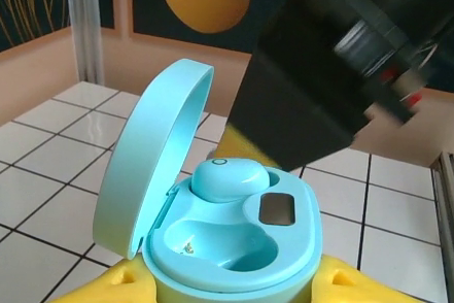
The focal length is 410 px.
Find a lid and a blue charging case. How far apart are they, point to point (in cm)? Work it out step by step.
Lid: pixel (154, 141), depth ≈ 8.5 cm
Blue charging case: pixel (228, 237), depth ≈ 9.4 cm
Offset across the image ≈ 2.7 cm
Depth offset = 9.4 − 8.5 = 0.9 cm
Distance = √(offset across the image² + depth offset²) = √(2.7² + 0.9²) = 2.8 cm
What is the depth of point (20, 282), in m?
0.43
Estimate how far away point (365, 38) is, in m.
0.15
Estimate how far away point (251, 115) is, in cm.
17.8
